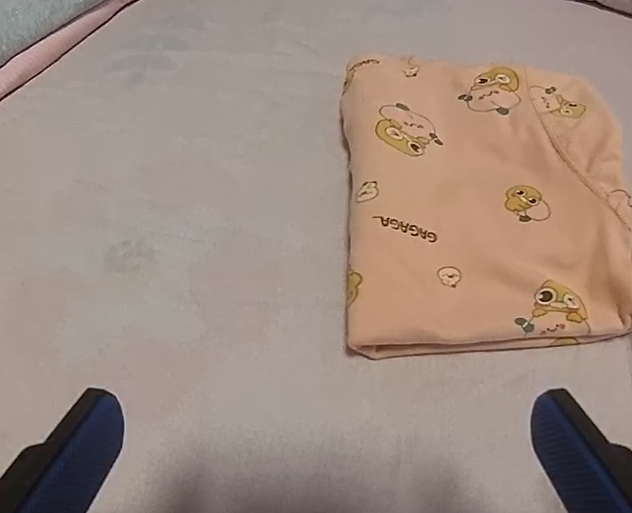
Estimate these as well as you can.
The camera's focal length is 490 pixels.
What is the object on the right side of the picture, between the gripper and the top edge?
It is a peach-coloured piece of fabric, apparently a garment, with a cartoon print.
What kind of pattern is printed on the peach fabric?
Cartoon characters and lettering
How much distance separates the camera from the surface at [67, 242]? Give it in inches. Roughly is fine.
11 inches
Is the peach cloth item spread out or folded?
Folded
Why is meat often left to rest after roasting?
Resting lets the juices settle back through the meat, so less is lost when it is carved.
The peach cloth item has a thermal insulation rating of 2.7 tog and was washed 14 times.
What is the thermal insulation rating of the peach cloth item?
2.7 tog
